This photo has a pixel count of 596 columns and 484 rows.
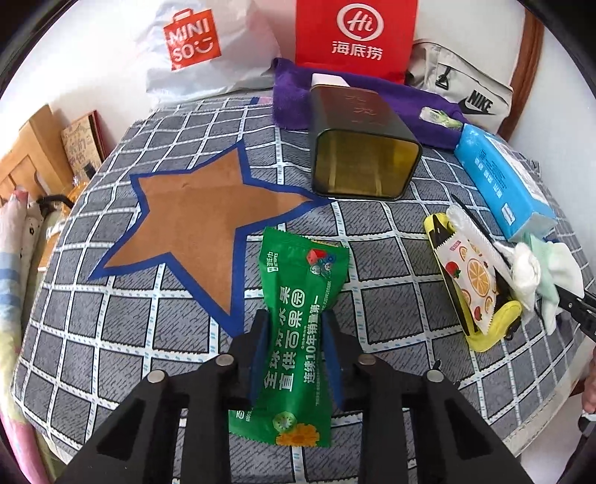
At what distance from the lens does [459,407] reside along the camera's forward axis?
4.6 centimetres

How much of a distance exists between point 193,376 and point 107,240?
0.493ft

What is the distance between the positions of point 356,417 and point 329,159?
16.4 cm

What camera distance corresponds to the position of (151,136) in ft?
0.762

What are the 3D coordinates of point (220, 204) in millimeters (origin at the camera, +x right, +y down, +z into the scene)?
(-58, -42, 168)

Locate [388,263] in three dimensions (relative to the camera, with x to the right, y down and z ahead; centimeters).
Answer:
(6.3, 0.3, 14.6)

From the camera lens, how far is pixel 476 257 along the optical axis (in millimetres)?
120

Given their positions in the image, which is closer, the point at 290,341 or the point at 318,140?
the point at 290,341

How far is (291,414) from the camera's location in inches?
3.72

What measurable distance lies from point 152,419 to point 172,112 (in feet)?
1.275

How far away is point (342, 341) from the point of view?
0.301 ft

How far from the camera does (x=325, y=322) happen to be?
0.362ft

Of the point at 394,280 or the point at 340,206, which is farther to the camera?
the point at 340,206

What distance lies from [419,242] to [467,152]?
19.2 centimetres

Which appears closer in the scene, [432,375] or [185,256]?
[432,375]

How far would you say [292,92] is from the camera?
0.658ft

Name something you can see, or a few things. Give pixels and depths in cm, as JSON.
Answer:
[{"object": "open dark tin", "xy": [361, 149], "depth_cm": 14.1}, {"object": "green snack packet", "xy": [298, 327], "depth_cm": 11.6}, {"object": "grid-pattern cover", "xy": [111, 335], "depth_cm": 10.8}]

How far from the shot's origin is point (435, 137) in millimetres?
228
